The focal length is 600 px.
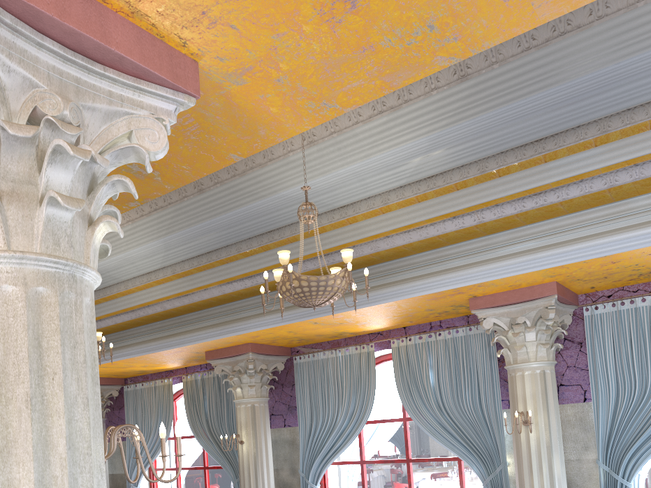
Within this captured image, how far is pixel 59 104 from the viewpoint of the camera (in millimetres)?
2271

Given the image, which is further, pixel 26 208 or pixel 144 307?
pixel 144 307

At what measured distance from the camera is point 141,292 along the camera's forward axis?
9.30 m

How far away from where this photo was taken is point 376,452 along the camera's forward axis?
31.3 feet

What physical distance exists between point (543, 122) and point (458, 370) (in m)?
3.80

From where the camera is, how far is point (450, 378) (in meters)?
8.49

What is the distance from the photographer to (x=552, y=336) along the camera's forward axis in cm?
732

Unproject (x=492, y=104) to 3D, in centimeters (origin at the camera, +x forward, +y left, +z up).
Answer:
(583, -148, 119)

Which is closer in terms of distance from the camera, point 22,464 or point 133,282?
point 22,464

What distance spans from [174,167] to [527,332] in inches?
204

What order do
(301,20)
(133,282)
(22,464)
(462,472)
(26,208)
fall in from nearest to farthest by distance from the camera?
(22,464) < (26,208) < (301,20) < (462,472) < (133,282)

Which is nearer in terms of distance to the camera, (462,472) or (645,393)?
(645,393)

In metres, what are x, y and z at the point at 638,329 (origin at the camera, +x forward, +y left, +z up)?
(7.28, -3.79, -1.02)

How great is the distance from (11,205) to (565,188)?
5216mm

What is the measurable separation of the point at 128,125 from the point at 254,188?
4.80 m

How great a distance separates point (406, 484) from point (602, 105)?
241 inches

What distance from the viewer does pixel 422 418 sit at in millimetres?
8579

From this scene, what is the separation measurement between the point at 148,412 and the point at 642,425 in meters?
9.34

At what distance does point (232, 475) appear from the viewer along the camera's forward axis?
10328mm

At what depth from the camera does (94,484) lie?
6.75 ft

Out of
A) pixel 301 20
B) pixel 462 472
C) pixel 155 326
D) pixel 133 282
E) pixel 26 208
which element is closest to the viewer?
pixel 26 208

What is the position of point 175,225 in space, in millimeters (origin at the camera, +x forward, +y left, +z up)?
(8086, 1948, 218)

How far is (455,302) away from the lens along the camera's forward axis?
7756mm
